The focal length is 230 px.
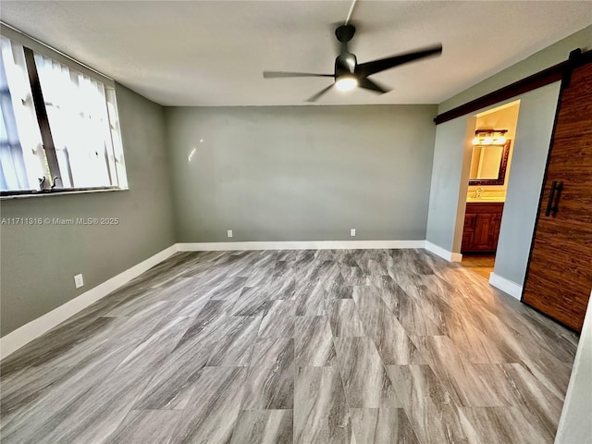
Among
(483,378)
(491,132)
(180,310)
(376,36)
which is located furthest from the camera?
(491,132)

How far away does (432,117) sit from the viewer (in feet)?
13.1

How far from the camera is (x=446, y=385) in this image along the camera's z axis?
58.6 inches

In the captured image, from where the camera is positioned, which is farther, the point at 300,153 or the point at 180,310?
the point at 300,153

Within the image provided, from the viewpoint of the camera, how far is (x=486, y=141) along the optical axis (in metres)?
4.02

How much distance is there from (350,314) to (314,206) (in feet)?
7.65

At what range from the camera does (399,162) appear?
4.11 meters

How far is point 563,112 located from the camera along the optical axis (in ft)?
6.88

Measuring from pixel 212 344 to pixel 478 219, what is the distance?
171 inches

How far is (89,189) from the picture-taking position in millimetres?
2521

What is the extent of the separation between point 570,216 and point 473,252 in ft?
6.94

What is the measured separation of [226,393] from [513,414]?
1690mm

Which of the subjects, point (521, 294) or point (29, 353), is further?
point (521, 294)

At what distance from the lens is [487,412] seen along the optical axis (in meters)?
1.31

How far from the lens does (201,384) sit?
59.9 inches

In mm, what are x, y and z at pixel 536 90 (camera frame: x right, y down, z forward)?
(2464, -1348, 2334)

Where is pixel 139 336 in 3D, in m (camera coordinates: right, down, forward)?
(-1.37, 1.00, 2.00)

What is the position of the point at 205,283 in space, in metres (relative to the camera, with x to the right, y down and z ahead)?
(-1.18, 0.80, 2.98)

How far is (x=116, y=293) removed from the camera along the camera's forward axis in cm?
274

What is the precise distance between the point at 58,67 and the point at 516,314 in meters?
5.12

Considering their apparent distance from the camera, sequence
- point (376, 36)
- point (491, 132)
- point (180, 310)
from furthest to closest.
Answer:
point (491, 132)
point (180, 310)
point (376, 36)

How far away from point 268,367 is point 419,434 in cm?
96

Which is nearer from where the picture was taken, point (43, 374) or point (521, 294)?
point (43, 374)
